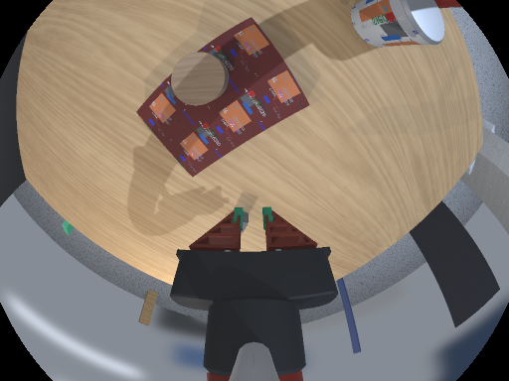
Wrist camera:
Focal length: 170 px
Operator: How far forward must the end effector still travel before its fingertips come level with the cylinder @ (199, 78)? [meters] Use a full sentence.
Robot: Projected onto the approach axis, the distance from the fingertips to the cylinder @ (199, 78) comes to 0.062 meters.
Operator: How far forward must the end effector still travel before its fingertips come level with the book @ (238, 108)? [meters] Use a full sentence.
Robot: Projected onto the approach axis, the distance from the fingertips to the book @ (238, 108) comes to 0.091 meters.
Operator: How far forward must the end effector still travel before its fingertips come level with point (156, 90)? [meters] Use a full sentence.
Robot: Projected onto the approach axis, the distance from the fingertips to point (156, 90) comes to 0.092 meters.
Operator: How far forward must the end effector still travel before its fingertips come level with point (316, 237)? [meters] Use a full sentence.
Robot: Projected onto the approach axis, the distance from the fingertips to point (316, 237) comes to 0.113 meters.
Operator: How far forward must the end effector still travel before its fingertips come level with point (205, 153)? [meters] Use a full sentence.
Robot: Projected onto the approach axis, the distance from the fingertips to point (205, 153) comes to 0.092 meters.
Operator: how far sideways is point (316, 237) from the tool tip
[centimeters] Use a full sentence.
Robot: Taken left-right from the claw, point (316, 237) is located 14.4 centimeters to the right.
